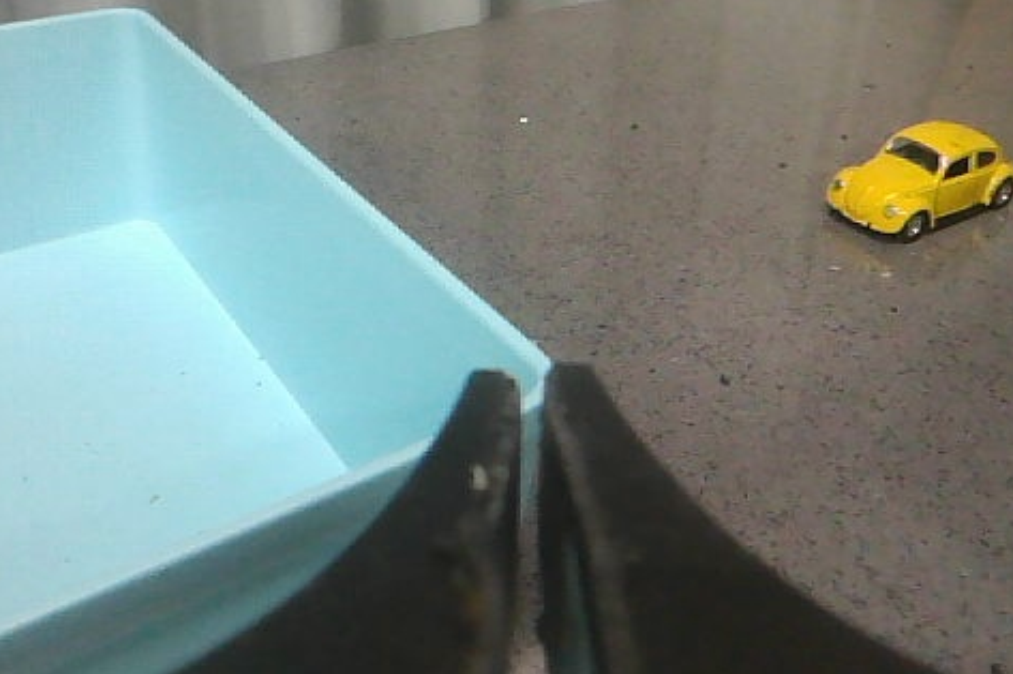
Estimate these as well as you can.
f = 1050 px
End to end, the yellow beetle spans about 9 cm.
The z-distance from the camera to the yellow beetle is 52 cm.
